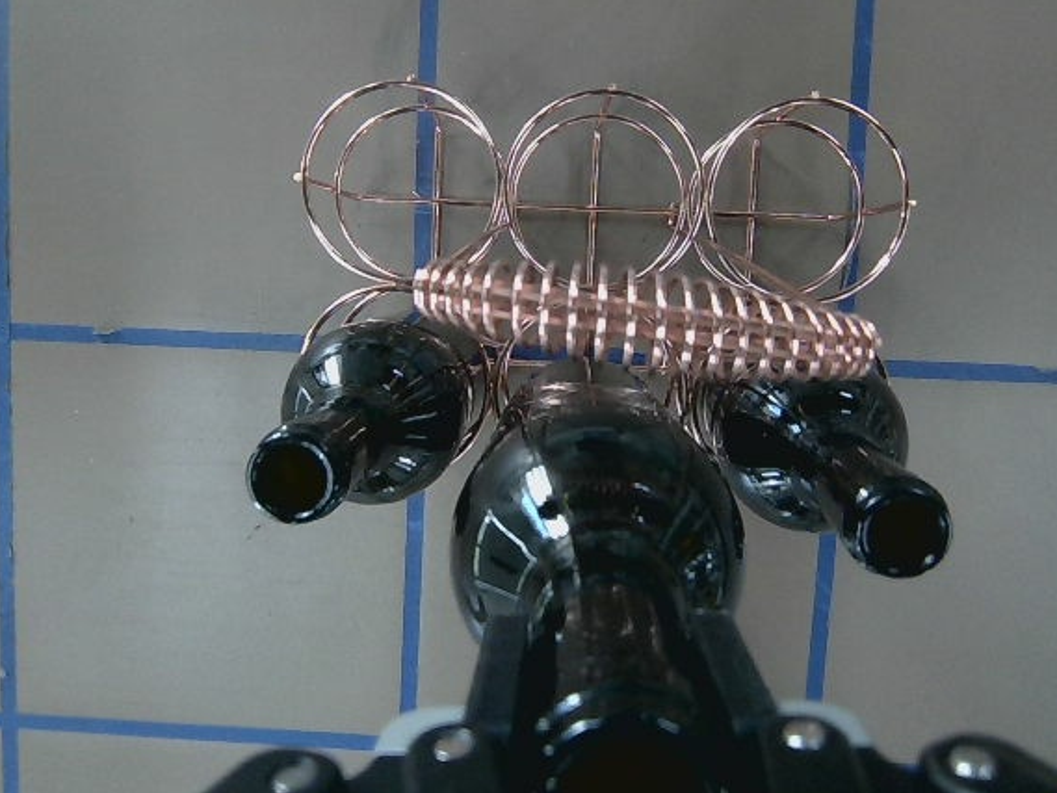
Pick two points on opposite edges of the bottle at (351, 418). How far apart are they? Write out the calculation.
Physical size: about 6.8 cm
Edge pixels: (287, 388), (448, 463)
Size in pixels = sqrt((448 - 287)^2 + (463 - 388)^2) = 178 px
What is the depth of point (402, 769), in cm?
10.6
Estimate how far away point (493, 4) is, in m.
0.47
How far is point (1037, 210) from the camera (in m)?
0.47
